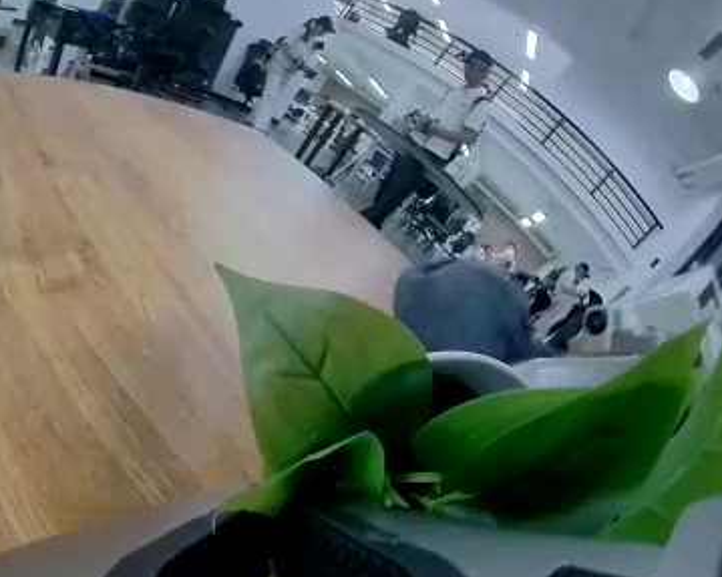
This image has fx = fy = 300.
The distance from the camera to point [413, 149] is 50.3 inches.
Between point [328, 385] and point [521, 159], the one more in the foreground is point [328, 385].
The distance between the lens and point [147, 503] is 3.4 inches.
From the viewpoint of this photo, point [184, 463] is 4.4 inches away.
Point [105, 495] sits 2.9 inches from the camera.
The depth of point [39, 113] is 9.0 inches.
